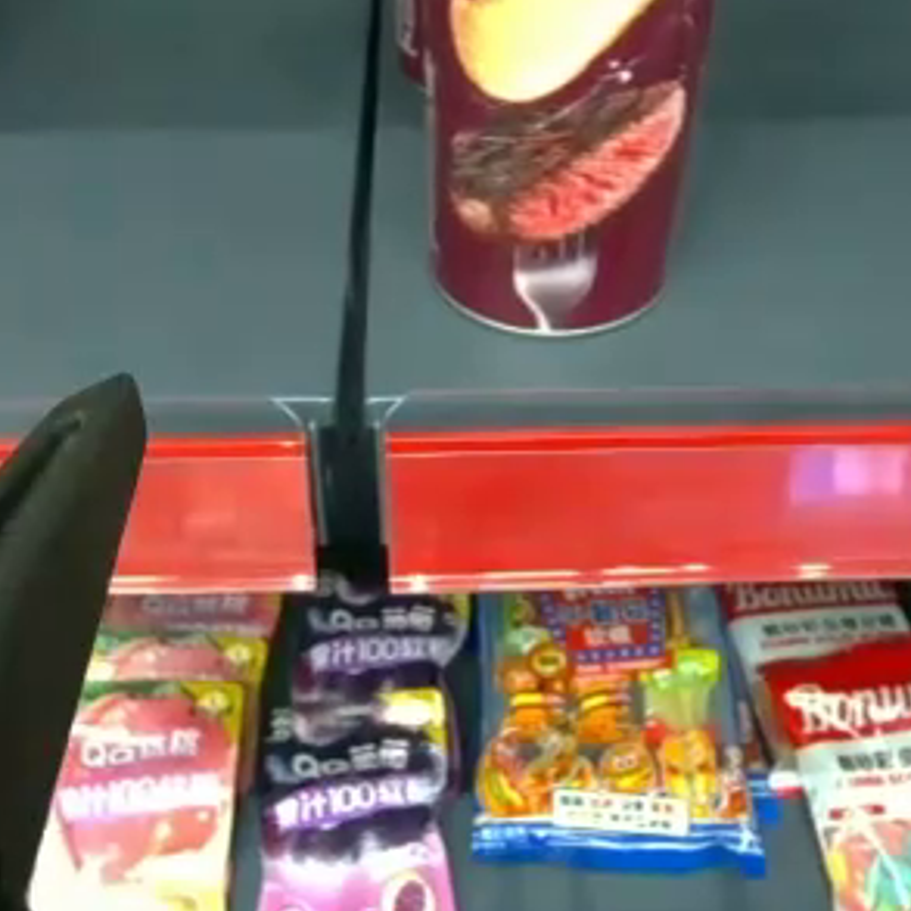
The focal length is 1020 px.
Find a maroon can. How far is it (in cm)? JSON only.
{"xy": [567, 7], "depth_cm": 20.6}
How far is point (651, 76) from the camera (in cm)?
22.0
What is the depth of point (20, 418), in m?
0.25
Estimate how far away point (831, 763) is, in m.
0.59
